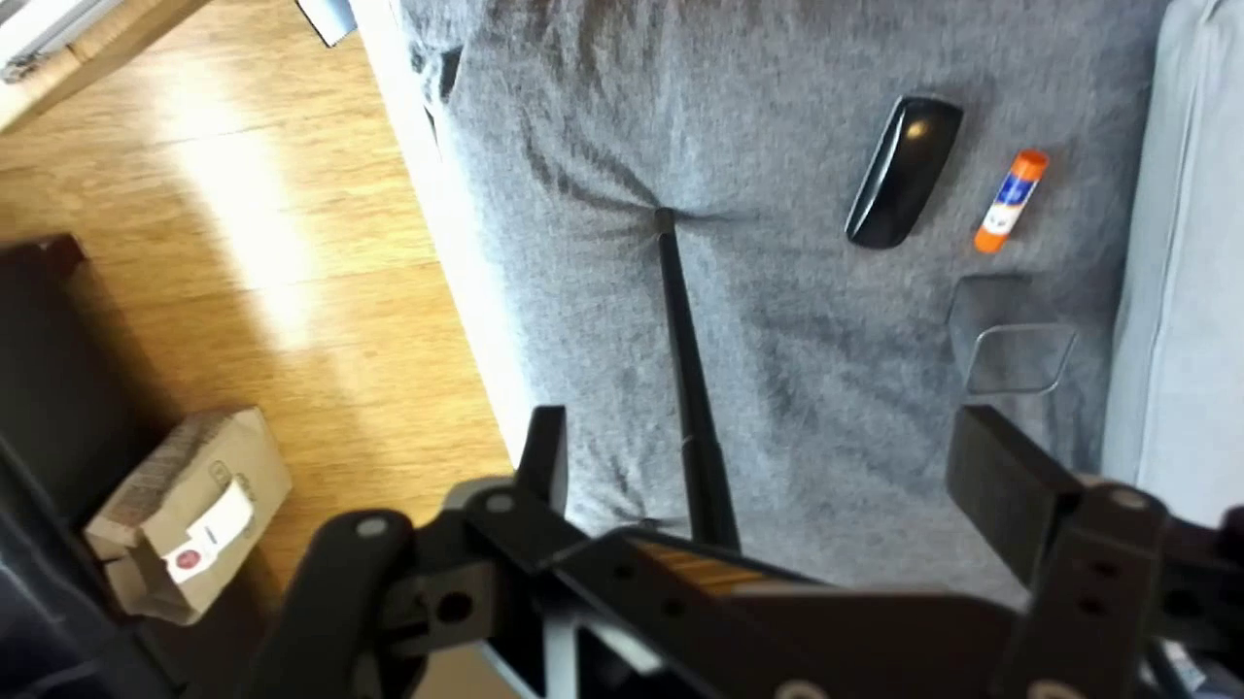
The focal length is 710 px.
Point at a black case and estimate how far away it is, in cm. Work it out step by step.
Pixel: (903, 171)
Edge pixels: (872, 248), (935, 98)
Apparent size = √((935 − 872)² + (248 − 98)²) = 163 px
Real size ≈ 15.4 cm
Distance = focal length × real size ÷ apparent size = 710 × 15.4 ÷ 163 = 67.1 cm
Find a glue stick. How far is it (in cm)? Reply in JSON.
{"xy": [1011, 201], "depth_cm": 70.0}
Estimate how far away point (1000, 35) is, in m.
0.653
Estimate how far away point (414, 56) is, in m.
0.782
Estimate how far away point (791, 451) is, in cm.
89.8
